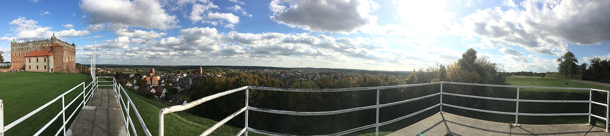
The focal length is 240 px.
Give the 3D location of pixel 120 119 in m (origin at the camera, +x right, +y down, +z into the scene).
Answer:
(-4.65, 1.31, 6.02)

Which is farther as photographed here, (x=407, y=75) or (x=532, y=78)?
(x=532, y=78)

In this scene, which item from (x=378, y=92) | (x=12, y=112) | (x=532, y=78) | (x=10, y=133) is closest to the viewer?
(x=378, y=92)

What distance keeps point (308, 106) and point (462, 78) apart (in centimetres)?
1495

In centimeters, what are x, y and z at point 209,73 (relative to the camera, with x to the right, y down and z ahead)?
(-1803, 100, 4538)

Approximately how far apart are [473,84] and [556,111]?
26735 mm

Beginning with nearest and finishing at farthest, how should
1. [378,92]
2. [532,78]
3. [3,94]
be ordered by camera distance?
[378,92] < [3,94] < [532,78]

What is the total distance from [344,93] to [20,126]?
21.1 metres

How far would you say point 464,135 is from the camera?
12.3 feet

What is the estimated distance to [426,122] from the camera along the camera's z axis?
4.35m

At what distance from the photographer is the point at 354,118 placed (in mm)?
22922

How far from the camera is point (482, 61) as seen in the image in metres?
33.0

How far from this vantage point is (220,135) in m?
14.9

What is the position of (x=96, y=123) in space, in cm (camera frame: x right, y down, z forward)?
(-468, 125, 538)

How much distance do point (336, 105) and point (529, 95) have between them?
1955 centimetres

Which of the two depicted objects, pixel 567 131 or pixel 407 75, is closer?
pixel 567 131

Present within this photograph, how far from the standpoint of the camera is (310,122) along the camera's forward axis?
877 inches

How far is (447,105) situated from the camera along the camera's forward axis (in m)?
4.85

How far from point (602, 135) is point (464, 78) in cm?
2171

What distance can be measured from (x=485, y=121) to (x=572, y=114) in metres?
1.26

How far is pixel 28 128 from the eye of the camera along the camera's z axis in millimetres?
6449

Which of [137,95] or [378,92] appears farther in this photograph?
[137,95]

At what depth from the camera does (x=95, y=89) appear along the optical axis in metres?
15.1
